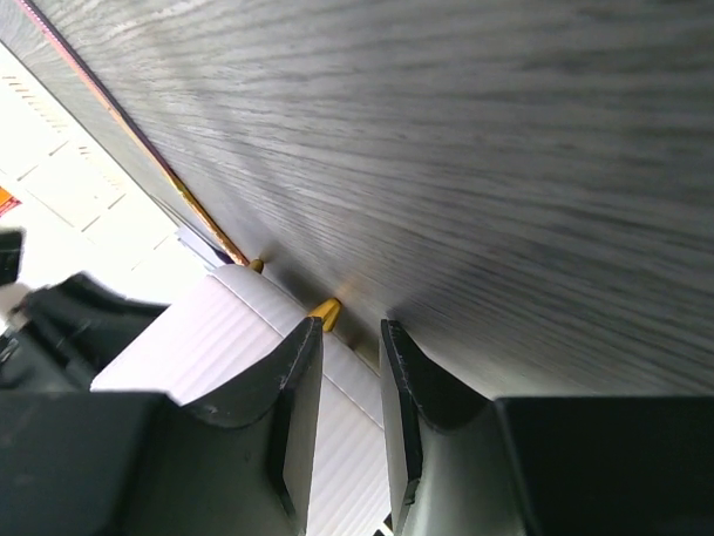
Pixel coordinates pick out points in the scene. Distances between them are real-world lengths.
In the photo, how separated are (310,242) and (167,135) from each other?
82 millimetres

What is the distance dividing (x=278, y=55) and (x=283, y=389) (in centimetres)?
5.7

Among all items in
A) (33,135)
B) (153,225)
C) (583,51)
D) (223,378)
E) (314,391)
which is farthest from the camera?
(153,225)

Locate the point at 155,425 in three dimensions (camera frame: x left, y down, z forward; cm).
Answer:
(1.6, 1.2, 3.6)

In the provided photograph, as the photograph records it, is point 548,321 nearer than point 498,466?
No

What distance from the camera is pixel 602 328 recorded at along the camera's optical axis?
0.210ft

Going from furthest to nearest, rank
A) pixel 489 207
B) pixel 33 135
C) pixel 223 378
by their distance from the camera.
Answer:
pixel 33 135
pixel 223 378
pixel 489 207

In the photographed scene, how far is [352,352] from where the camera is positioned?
0.192 m

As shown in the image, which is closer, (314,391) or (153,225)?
(314,391)

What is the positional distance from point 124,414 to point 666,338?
0.059 meters

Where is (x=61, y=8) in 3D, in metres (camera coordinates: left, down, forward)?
(0.094, -0.082, 0.145)

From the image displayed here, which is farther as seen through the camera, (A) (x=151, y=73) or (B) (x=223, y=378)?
(B) (x=223, y=378)

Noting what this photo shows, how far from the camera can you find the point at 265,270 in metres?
0.281

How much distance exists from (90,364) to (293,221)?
0.241 m

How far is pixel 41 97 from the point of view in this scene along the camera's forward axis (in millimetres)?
400

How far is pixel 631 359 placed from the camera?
65mm

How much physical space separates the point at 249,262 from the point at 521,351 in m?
0.244

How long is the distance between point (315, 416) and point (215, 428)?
8.4 cm

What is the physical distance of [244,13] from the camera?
0.068 m

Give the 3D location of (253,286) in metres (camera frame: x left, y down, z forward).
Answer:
(0.045, 0.008, 0.199)

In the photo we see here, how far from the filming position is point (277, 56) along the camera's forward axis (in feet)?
0.230

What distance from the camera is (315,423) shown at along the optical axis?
0.125 meters

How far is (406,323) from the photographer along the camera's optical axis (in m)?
0.138
